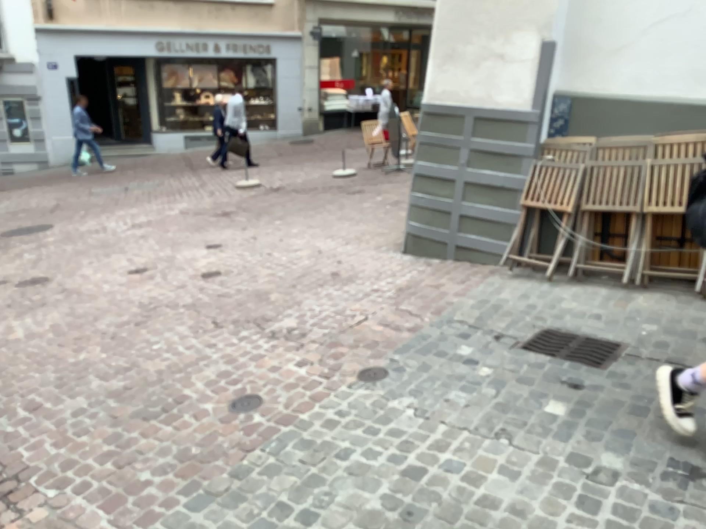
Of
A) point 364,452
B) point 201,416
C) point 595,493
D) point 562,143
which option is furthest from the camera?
point 562,143

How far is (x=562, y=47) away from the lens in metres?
4.40

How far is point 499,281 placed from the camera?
4.47 m

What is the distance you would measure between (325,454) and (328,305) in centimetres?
187

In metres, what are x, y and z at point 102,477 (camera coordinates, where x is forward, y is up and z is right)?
(2.53, -0.92, -1.06)

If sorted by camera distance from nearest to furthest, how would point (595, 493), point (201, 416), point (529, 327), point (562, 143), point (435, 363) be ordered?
point (595, 493) → point (201, 416) → point (435, 363) → point (529, 327) → point (562, 143)

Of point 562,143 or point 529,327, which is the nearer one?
point 529,327

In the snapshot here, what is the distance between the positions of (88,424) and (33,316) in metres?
2.18

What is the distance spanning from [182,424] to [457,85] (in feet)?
11.7

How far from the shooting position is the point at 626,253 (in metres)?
4.27

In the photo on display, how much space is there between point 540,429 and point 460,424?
1.13 feet

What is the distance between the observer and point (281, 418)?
9.36 ft

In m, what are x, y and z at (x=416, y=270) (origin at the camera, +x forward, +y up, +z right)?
(4.93, -0.04, 0.59)

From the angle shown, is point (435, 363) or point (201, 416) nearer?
point (201, 416)

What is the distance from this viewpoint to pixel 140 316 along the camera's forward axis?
447cm

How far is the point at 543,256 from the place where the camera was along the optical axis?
4.51m

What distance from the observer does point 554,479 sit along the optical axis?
2.22 metres

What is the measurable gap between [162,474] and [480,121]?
3614mm

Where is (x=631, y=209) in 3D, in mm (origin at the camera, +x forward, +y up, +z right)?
(4035, 384, 1971)

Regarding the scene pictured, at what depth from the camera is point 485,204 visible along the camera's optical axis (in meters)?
4.86

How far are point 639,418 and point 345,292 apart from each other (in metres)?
2.44

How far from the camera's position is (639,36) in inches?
160

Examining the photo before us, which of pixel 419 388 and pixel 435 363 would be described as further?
pixel 435 363
